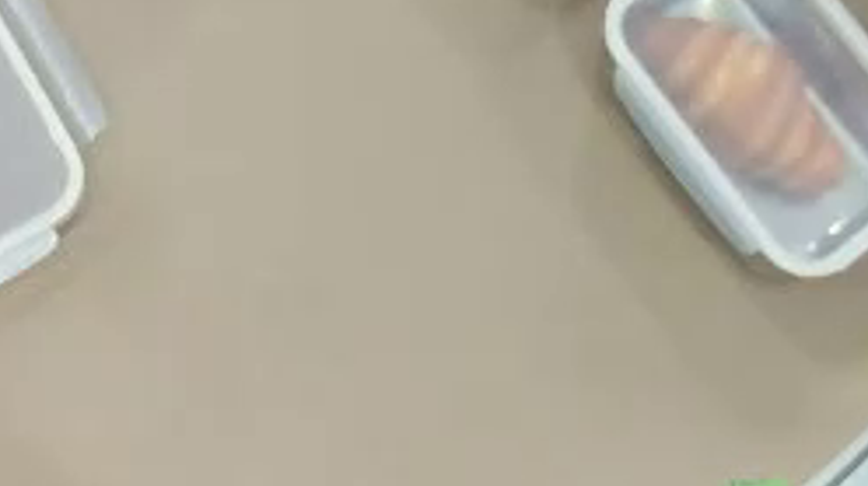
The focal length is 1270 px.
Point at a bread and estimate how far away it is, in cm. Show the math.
Pixel: (740, 89)
Opposite edges: (682, 18), (820, 190)
Size in the image = sqrt((820 - 682)^2 + (190 - 18)^2) = 221 px
Actual size: about 12.9 cm
Depth = focal length * actual size / size in the image = 1270 * 12.9 / 221 = 74.1 cm
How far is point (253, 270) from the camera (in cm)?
67.3
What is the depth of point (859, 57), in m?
0.673
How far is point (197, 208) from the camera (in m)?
0.681
